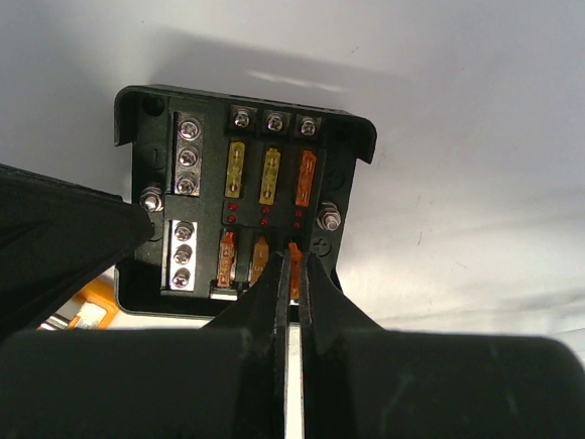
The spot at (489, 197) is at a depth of 18cm.
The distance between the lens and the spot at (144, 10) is 15cm.
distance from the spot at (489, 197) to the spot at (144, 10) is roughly 17cm
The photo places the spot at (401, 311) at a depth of 20cm.
